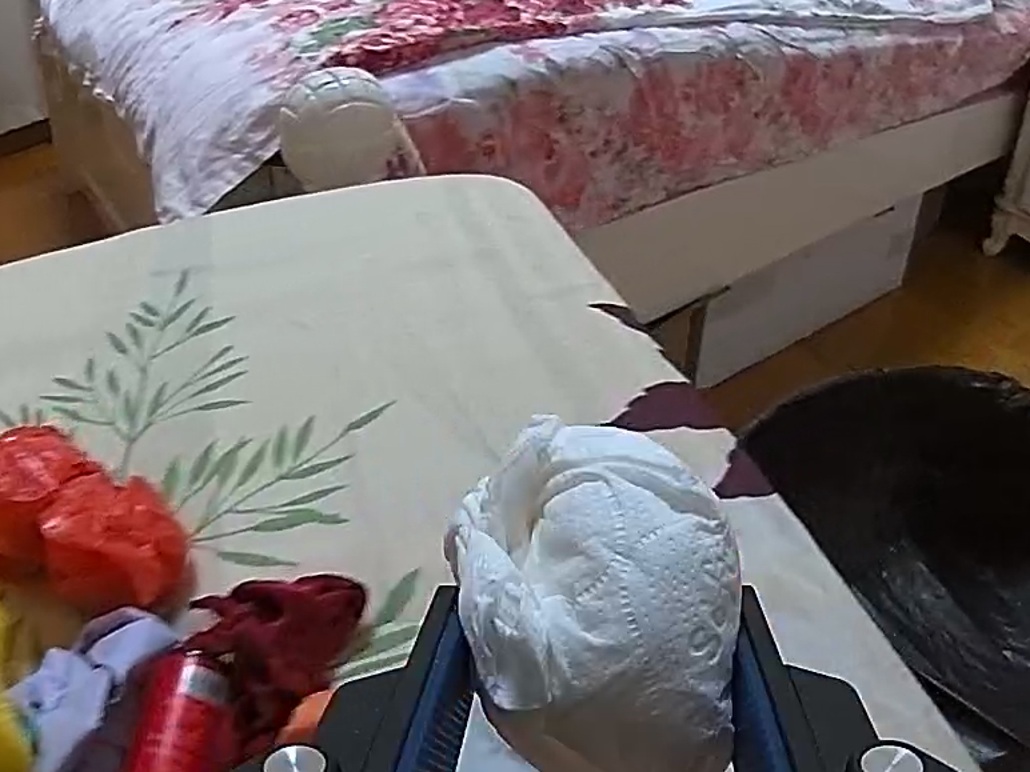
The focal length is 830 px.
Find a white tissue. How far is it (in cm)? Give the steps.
Location: (598, 574)
Endpoints: (460, 610), (738, 617)
Apparent span = √((738 − 460)² + (617 − 610)²) = 278 px
Real span ≈ 3.6 cm
Depth = focal length × real span / apparent span = 830 × 3.6 / 278 = 10.7 cm
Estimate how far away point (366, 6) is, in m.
0.720
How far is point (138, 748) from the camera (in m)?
0.148
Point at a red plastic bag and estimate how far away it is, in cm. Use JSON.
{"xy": [116, 550], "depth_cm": 18.0}
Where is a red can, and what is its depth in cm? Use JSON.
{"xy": [183, 712], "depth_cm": 15.6}
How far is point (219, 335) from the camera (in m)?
0.304
